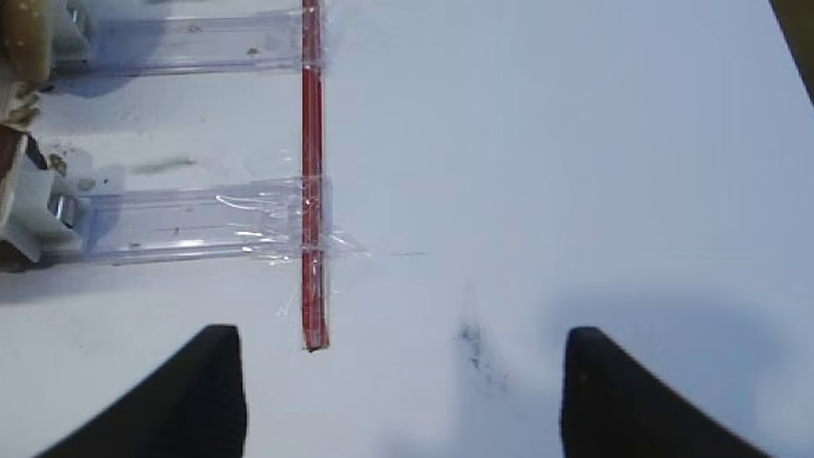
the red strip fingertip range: 19 cm
